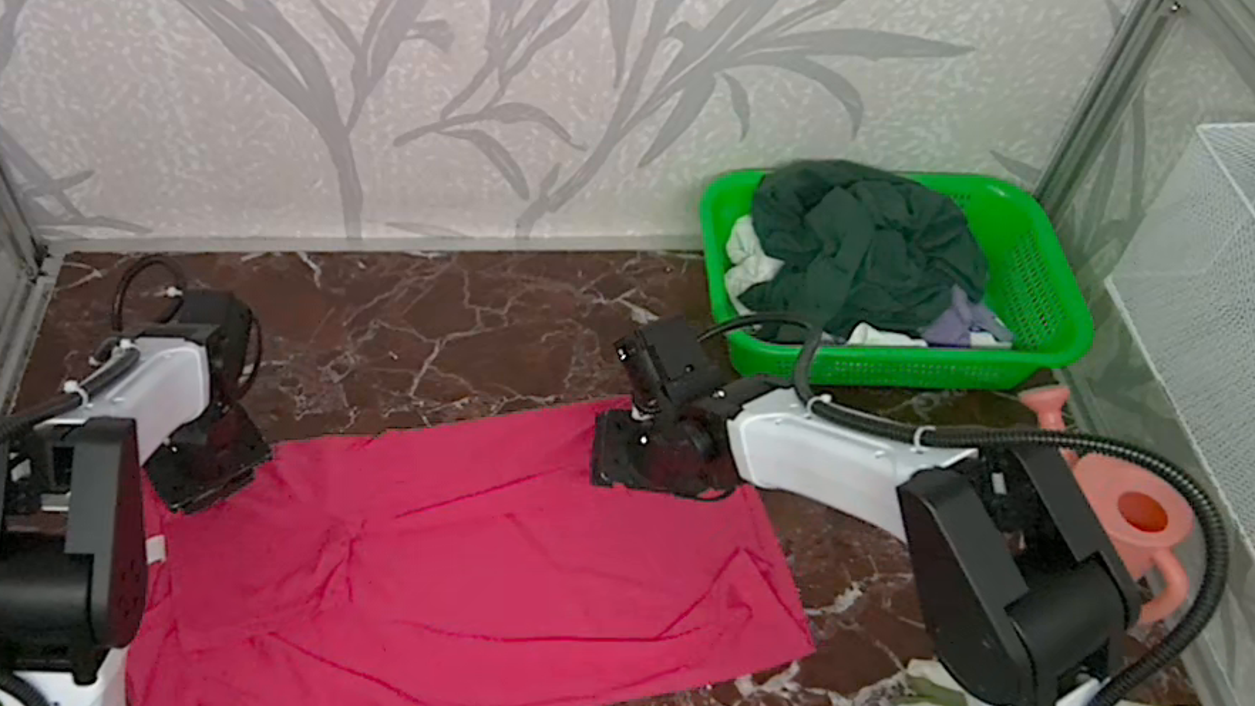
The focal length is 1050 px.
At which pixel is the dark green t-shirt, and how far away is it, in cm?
(857, 244), 106.5 cm
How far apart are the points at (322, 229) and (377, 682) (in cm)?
58.3
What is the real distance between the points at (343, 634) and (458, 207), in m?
0.536
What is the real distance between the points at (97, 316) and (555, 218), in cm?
54.3
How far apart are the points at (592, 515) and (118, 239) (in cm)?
67.8
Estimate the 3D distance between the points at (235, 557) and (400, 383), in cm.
25.8
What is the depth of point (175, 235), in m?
1.282
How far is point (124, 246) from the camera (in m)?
1.264
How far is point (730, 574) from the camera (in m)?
0.966
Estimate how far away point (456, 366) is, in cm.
114.1
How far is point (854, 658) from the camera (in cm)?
92.2
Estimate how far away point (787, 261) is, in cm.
115.1
